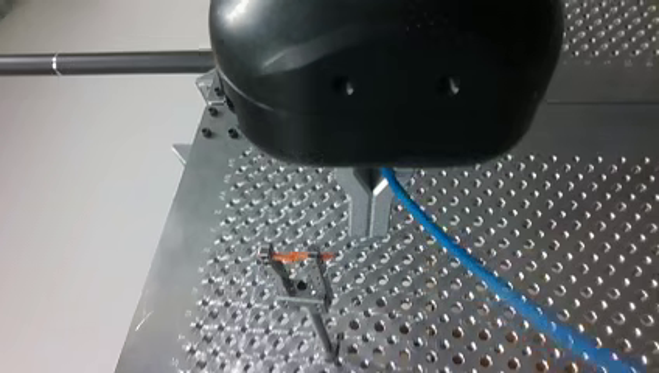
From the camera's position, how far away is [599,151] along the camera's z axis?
44.1 cm

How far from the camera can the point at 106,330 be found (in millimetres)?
431

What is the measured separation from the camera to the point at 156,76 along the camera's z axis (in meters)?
0.632

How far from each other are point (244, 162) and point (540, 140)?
11.48 inches

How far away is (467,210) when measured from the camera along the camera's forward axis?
1.399 ft

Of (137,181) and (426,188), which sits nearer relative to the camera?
(426,188)

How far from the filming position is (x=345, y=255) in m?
0.415

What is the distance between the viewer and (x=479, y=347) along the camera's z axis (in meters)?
0.361

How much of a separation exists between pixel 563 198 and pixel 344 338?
229mm

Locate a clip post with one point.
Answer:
(300, 275)

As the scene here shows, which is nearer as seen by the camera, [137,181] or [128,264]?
[128,264]

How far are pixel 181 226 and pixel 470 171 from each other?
280mm

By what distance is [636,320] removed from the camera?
1.171 feet

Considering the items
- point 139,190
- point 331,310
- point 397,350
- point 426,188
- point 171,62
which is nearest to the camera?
point 397,350

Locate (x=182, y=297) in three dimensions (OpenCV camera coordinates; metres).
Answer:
(-0.133, 0.084, 0.413)

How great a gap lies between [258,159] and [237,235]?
89 millimetres

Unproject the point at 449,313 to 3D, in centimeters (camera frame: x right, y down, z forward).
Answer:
(9.2, 8.9, 37.7)

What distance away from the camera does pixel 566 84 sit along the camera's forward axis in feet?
1.598
